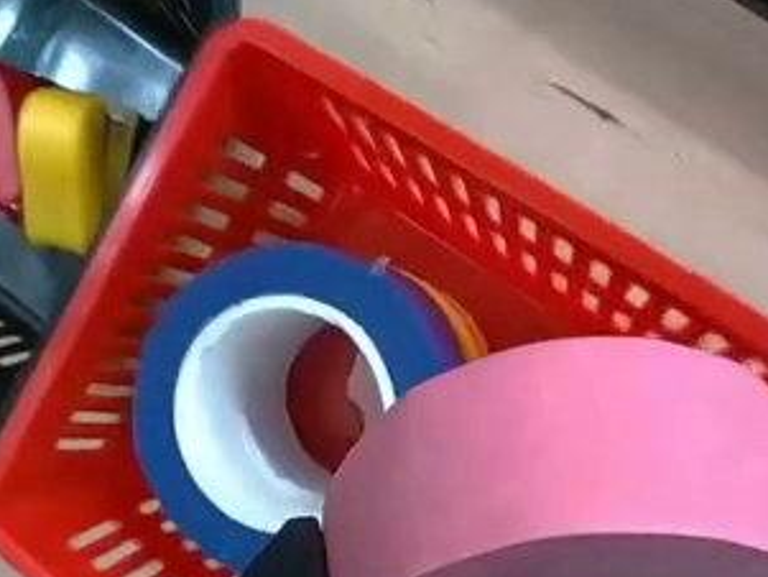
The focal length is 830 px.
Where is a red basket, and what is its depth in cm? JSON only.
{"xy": [297, 157], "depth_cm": 17.3}
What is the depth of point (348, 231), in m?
0.192
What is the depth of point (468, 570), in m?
0.076
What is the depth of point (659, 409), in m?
0.081
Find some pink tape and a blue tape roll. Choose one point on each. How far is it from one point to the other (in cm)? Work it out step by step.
Pink tape: pixel (593, 476), depth ≈ 7.6 cm
Blue tape roll: pixel (236, 476), depth ≈ 16.1 cm
Offset across the image ≈ 3.9 cm
Depth offset = 16.1 - 7.6 = 8.5 cm
Total distance = √(offset across the image² + depth offset²) = √(3.9² + 8.5²) = 9.4 cm
